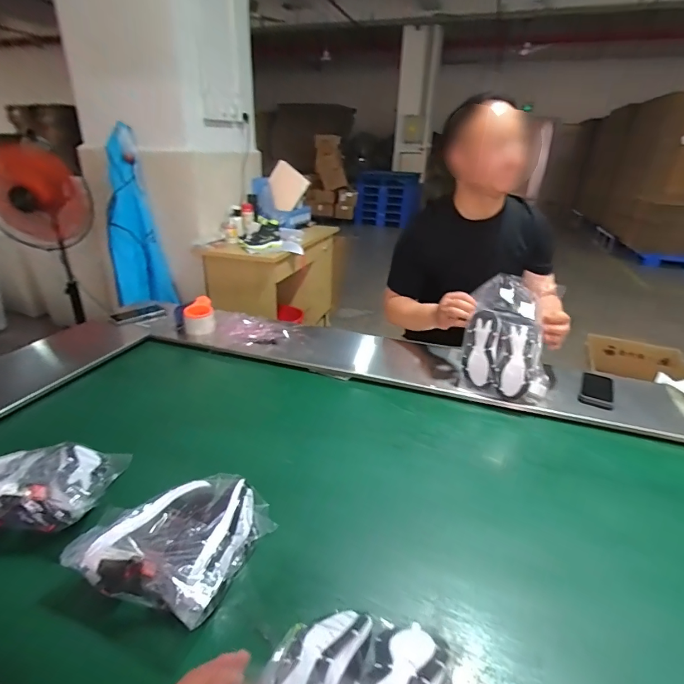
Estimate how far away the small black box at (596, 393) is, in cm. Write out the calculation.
Opposite edges: (596, 373), (596, 407)
True size: about 8.2 cm
Size in pixels = 407 - 373 = 34 px
Focal length: about 410 px
Distance from the camera = focal length * true size / size in pixels = 410 * 8.2 / 34 = 98.9 cm
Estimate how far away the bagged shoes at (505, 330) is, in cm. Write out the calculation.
Opposite edges: (499, 274), (521, 402)
True size: about 31.3 cm
Size in pixels = sqrt((521 - 499)^2 + (402 - 274)^2) = 130 px
Distance from the camera = focal length * true size / size in pixels = 410 * 31.3 / 130 = 98.7 cm
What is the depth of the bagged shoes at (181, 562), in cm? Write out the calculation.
Opposite edges: (230, 474), (133, 603)
True size: about 23.2 cm
Size in pixels = sqrt((230 - 133)^2 + (603 - 474)^2) = 161 px
Distance from the camera = focal length * true size / size in pixels = 410 * 23.2 / 161 = 59.1 cm
